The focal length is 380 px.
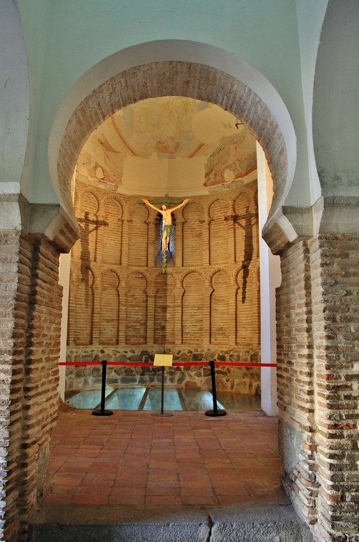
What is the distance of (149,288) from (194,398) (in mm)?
4432

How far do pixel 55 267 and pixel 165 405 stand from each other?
6079 millimetres

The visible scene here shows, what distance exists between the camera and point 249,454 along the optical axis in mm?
5180

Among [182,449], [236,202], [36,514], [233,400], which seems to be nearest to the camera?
[36,514]

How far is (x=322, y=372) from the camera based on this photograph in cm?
334

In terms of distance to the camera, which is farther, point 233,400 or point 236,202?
point 236,202

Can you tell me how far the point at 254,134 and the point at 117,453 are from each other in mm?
4591

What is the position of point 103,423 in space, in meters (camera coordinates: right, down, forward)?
(-1.35, 2.72, 6.85)

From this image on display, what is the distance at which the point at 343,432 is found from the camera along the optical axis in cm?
324

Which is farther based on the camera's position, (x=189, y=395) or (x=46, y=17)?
(x=189, y=395)

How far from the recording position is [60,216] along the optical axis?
3.75m

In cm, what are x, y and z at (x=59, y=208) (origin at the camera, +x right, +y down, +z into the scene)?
(-115, -60, 368)

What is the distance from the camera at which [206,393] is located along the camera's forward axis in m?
11.9

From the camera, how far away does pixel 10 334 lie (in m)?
3.31

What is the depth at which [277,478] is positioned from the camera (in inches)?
172

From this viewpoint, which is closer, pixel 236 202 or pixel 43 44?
pixel 43 44

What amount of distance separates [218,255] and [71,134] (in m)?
9.14

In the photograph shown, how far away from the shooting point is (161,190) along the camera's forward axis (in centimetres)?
1391

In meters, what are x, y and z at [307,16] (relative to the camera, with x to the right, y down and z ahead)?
(1.28, -2.55, 3.85)

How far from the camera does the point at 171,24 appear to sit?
13.1 feet

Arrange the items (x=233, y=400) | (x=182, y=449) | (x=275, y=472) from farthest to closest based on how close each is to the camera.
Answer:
(x=233, y=400), (x=182, y=449), (x=275, y=472)

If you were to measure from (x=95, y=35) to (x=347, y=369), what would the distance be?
407cm

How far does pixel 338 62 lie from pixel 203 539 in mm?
4553
